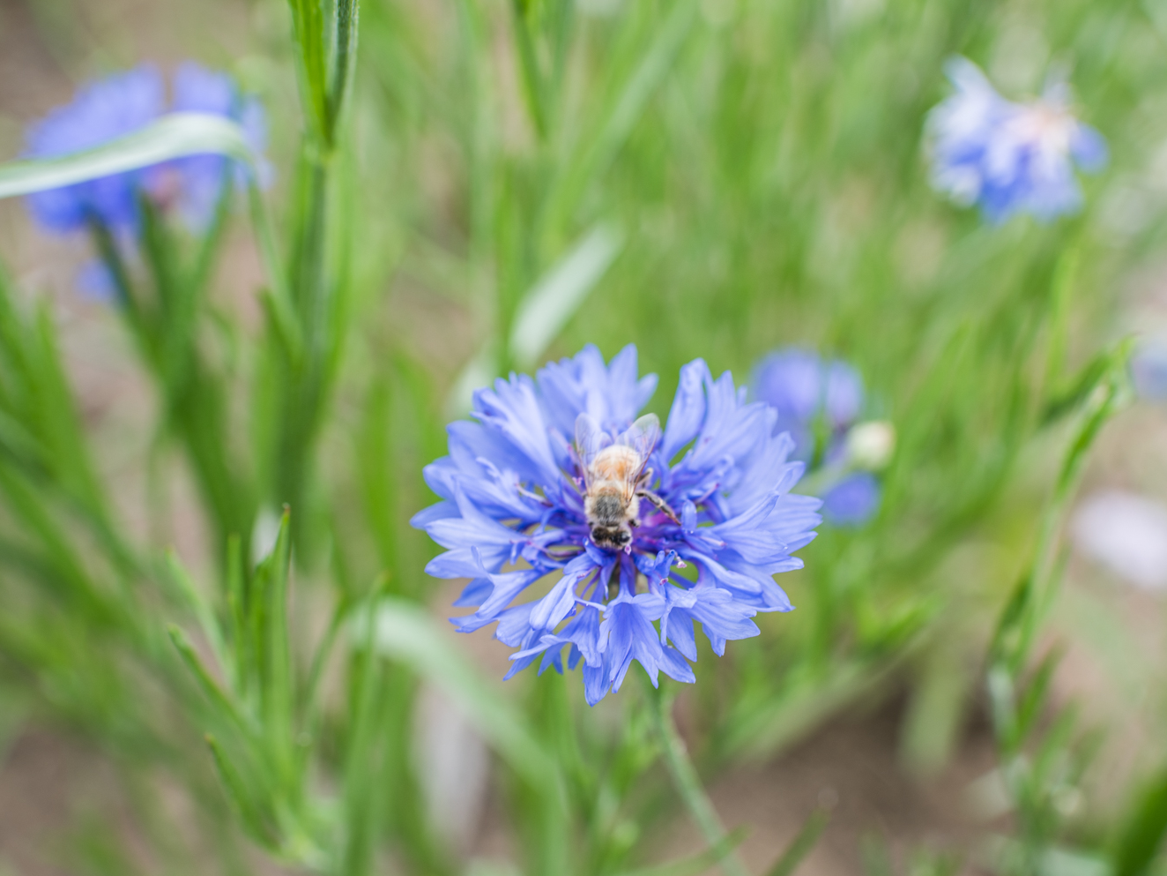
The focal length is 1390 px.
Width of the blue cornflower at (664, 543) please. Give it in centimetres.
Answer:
4.2 centimetres
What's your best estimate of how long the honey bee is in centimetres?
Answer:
1.2 centimetres
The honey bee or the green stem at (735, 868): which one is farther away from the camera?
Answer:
the green stem
